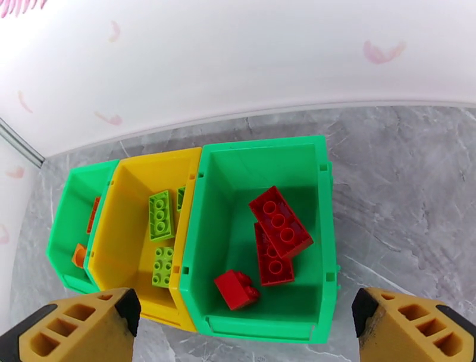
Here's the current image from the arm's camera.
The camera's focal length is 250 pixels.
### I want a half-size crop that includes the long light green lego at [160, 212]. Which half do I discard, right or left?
right

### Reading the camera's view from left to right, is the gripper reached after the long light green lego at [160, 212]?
yes

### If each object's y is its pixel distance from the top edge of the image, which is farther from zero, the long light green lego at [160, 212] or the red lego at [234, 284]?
the red lego

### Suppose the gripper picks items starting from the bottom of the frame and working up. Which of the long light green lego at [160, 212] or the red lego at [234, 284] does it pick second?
the long light green lego

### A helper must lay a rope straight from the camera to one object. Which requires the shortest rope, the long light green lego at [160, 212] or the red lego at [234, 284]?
the red lego

